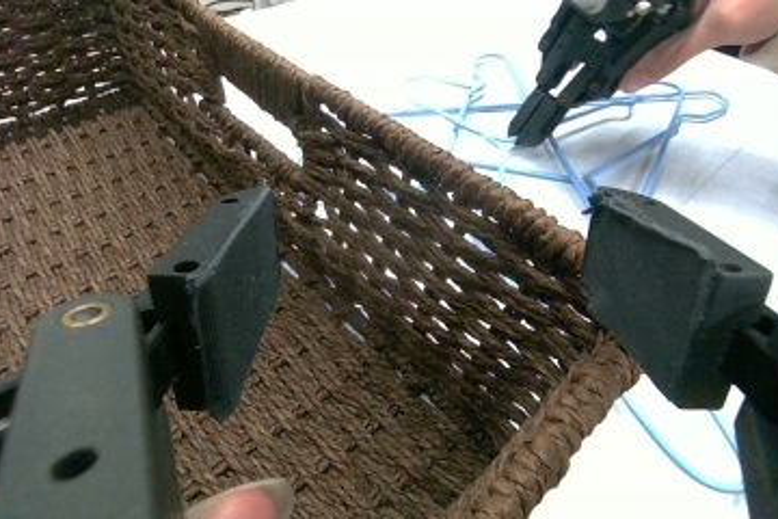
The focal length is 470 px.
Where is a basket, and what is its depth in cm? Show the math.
Location: (441, 373)
Opposite edges: (290, 63), (290, 481)
Apparent size = 481 - 63 = 418 px
Physical size ≈ 16.7 cm
Distance = focal length · physical size / apparent size = 470 · 16.7 / 418 = 18.8 cm
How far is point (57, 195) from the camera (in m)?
0.278
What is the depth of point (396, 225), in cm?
17.8
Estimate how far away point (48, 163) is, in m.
0.296
